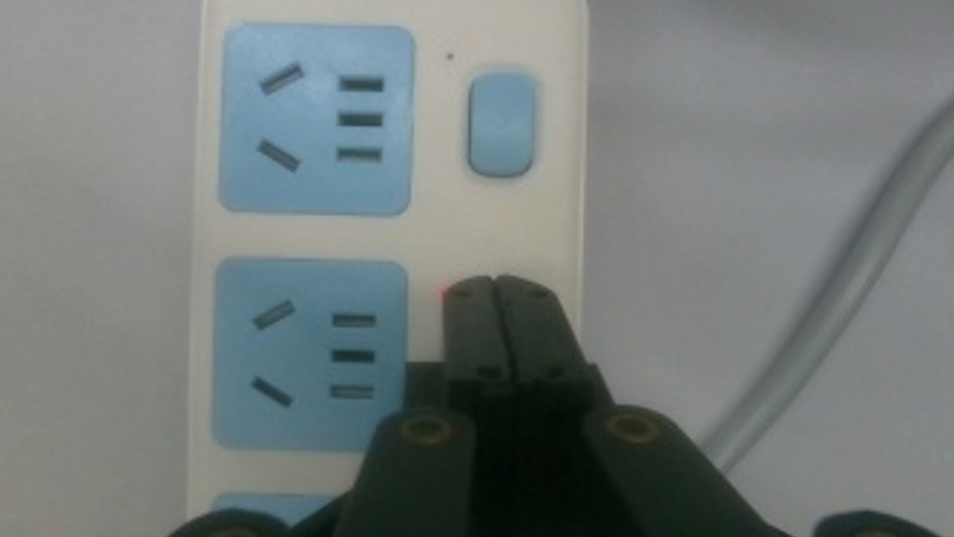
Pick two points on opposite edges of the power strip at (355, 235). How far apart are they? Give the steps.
Real size ≈ 6.9 cm
Opposite edges: (196, 231), (578, 241)
Size in the image = √((578 − 196)² + (241 − 231)²) = 382 px
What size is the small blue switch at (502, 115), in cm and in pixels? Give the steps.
Real size ≈ 1.9 cm
Opposite edges: (502, 73), (502, 176)
Size in the image = 176 − 73 = 103 px
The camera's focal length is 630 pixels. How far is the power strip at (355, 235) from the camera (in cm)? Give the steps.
Depth = focal length × real size / size in the image = 630 × 6.9 / 382 = 11.4 cm
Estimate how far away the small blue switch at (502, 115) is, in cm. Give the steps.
Depth = focal length × real size / size in the image = 630 × 1.9 / 103 = 11.6 cm
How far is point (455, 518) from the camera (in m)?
0.06
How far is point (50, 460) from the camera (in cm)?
14.0
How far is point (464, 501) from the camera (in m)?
0.06
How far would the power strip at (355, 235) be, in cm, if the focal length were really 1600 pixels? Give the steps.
Depth = focal length × real size / size in the image = 1600 × 6.9 / 382 = 28.9 cm
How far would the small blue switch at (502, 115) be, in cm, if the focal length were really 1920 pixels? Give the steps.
Depth = focal length × real size / size in the image = 1920 × 1.9 / 103 = 35.4 cm
